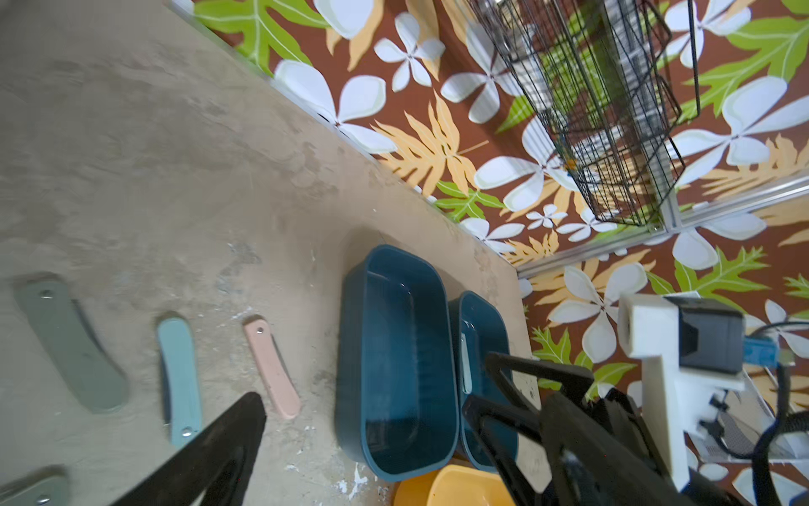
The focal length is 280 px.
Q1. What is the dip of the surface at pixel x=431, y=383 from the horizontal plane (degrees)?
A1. 83°

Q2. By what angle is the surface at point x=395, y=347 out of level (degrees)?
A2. 2°

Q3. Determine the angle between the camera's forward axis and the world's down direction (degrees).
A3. 52°

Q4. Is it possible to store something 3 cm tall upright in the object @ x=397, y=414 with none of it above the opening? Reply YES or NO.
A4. YES

